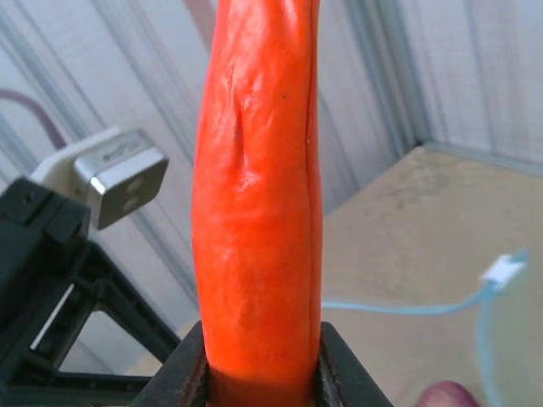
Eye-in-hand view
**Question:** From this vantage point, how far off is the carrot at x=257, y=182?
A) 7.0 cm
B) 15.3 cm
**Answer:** A) 7.0 cm

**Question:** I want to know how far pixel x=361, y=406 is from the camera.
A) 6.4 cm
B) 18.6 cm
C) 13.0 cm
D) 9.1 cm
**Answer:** A) 6.4 cm

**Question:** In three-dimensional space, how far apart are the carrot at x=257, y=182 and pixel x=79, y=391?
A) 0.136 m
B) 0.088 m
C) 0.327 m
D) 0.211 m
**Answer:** A) 0.136 m

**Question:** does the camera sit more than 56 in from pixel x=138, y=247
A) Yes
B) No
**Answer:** B) No

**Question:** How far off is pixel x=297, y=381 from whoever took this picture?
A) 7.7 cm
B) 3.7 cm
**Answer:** A) 7.7 cm

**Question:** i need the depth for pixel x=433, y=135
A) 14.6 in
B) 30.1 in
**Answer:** B) 30.1 in

